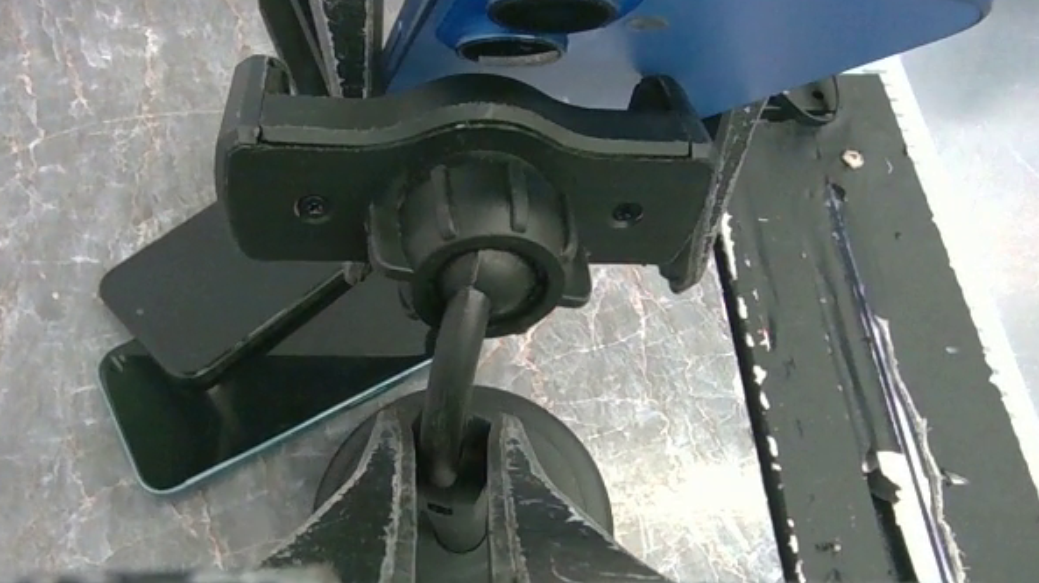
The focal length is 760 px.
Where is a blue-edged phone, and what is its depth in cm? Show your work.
Position in the image: (745, 6)
Opposite edges: (400, 17), (983, 17)
Span in the image = 983 - 400 = 583 px
Actual span ≈ 7.3 cm
Depth = focal length * actual span / span in the image = 760 * 7.3 / 583 = 9.5 cm
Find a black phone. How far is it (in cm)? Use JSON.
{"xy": [270, 342], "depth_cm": 31.5}
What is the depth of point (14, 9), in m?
0.394
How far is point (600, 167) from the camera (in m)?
0.104
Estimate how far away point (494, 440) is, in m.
0.127
